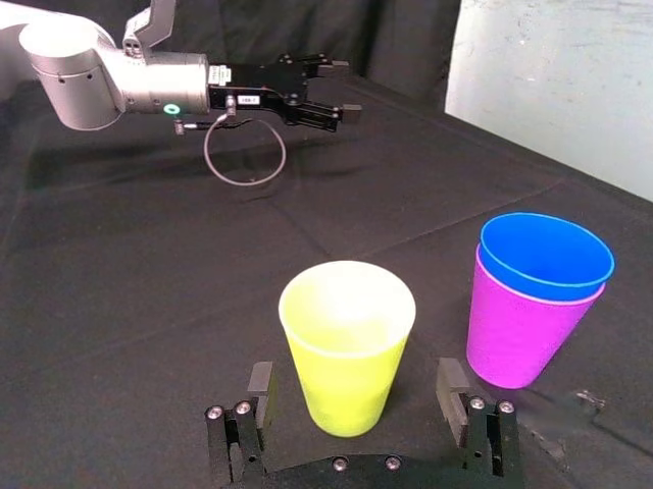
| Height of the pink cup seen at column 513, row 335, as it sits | 8.0 cm |
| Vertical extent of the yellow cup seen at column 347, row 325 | 8.3 cm |
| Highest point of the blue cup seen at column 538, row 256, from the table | 9.3 cm |
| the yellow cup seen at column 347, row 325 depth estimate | 22.5 cm |
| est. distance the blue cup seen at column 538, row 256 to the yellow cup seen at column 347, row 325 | 12.3 cm |
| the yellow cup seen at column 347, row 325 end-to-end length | 8.8 cm |
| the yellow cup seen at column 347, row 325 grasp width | 5.5 cm |
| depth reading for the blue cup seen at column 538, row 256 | 24.0 cm |
